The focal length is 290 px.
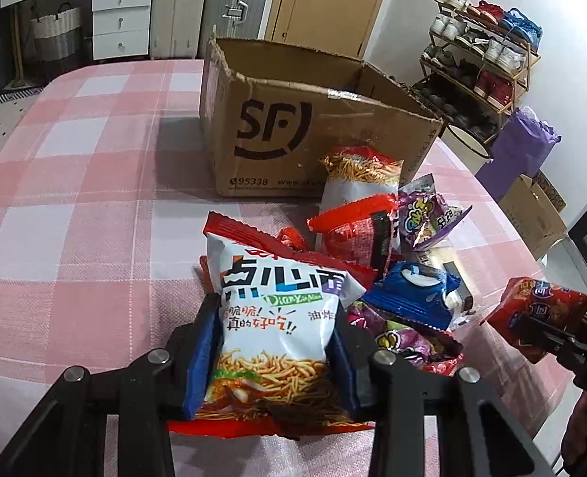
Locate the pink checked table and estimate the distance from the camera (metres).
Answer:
(81, 232), 0.213 metres

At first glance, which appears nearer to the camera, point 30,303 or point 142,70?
point 30,303

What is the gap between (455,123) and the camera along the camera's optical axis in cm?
159.1

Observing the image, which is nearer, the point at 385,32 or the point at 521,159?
the point at 521,159

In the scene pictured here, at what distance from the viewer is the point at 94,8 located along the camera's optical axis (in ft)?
3.49

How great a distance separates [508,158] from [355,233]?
5.595 feet

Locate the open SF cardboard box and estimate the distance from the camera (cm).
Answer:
[299,128], 23.9 cm

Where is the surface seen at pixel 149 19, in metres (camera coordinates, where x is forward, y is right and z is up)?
(1.315, -0.900, 1.405)

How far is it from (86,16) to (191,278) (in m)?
2.16

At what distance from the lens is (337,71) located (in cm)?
38.0

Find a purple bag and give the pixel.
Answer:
(522,147)

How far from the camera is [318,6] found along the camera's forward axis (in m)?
2.03

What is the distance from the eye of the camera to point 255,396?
84 millimetres

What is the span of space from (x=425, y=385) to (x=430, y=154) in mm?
534

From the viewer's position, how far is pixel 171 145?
320 mm

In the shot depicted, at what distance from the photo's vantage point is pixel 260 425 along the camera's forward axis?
0.09 metres

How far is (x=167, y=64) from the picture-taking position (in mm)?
483

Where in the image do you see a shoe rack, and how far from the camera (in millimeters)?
(479, 67), 1412 millimeters

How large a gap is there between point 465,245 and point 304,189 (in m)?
0.24

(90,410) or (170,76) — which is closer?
(90,410)

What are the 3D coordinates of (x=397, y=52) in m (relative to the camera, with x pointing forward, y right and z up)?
(2.203, 0.994, 1.699)
